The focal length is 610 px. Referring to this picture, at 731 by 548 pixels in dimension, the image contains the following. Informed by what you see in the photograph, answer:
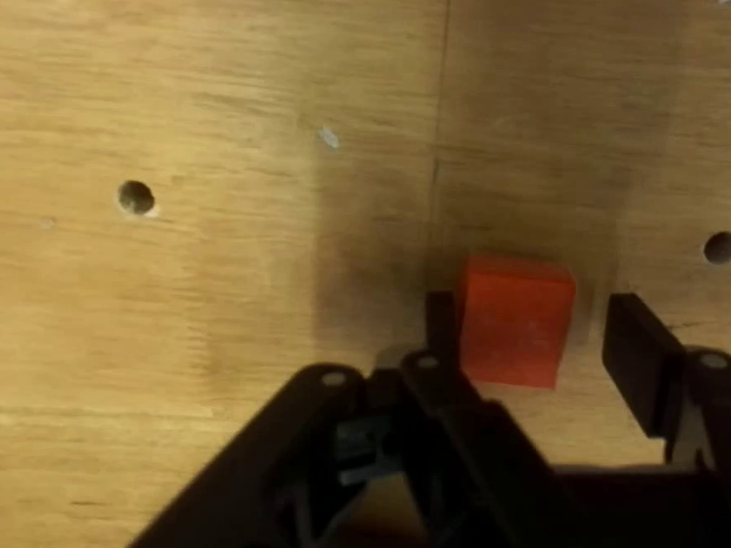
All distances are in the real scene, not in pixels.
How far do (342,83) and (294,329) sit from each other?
7.1 cm

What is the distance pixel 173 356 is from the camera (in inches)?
7.47

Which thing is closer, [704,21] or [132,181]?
[704,21]

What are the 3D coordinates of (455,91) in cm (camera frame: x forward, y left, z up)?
(15.1, -2.3, 4.6)

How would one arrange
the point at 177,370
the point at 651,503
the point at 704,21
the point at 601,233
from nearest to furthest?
the point at 651,503, the point at 704,21, the point at 601,233, the point at 177,370

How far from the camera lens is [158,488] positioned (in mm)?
210

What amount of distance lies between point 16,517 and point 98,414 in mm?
56

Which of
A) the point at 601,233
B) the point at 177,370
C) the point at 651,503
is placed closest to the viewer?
the point at 651,503

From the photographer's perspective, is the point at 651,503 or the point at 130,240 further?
the point at 130,240

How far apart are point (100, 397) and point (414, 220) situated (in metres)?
0.11

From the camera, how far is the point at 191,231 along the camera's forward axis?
0.17m

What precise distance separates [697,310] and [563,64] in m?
0.08

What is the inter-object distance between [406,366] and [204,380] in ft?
0.30

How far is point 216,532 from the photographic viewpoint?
0.271 feet

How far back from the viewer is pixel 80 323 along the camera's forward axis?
0.620ft

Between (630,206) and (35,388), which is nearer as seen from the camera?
(630,206)

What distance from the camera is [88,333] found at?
0.19 metres

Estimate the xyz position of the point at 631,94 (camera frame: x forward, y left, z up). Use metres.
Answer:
(0.145, -0.066, 0.045)

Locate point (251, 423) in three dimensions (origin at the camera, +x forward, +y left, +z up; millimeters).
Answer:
(106, 19, -25)

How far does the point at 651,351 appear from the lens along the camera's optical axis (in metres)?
0.13

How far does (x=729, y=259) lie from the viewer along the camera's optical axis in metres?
0.16

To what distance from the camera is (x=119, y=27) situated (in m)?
0.15

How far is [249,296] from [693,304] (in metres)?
0.13
